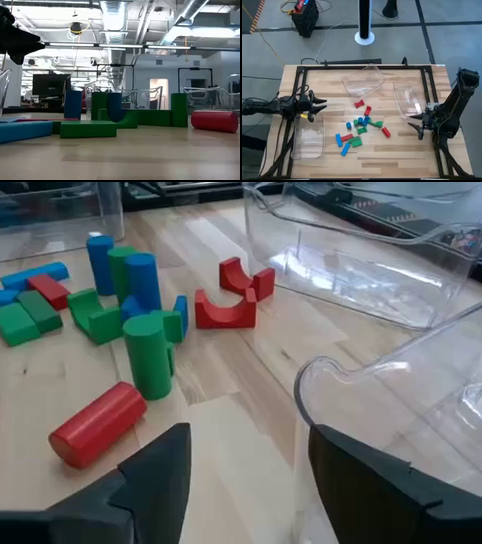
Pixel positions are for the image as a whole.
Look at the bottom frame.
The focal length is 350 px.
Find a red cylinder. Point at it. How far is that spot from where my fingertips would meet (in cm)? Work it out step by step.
Where the fingertips would meet: at (261, 437), depth ≈ 10.9 cm
Red cylinder: at (98, 424), depth ≈ 22.8 cm
Ahead = object depth - fingertip depth = 22.8 - 10.9 = 11.9 cm
Right of the fingertips ≈ -9.5 cm
Down from the fingertips ≈ 1.2 cm
Straight-line distance = sqrt(ahead^2 + right^2 + down^2) = sqrt(11.9^2 + (-9.5)^2 + 1.2^2) = 15.3 cm
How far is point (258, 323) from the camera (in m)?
0.37
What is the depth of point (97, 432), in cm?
22.7
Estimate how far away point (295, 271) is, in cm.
41.3
